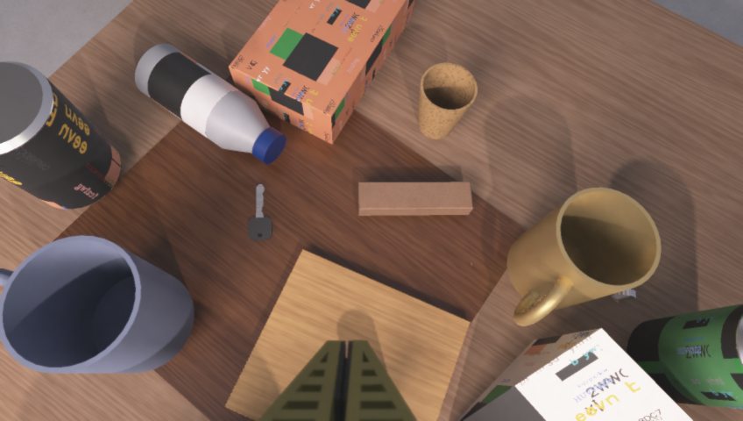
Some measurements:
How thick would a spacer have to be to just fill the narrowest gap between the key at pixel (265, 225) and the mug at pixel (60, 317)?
7 centimeters
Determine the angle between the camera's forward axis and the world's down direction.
20°
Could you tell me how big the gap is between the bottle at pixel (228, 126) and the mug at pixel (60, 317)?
11 centimeters
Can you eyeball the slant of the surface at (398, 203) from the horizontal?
1°
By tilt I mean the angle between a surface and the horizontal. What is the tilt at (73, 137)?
90°
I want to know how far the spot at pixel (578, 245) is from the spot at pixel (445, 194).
13 centimeters
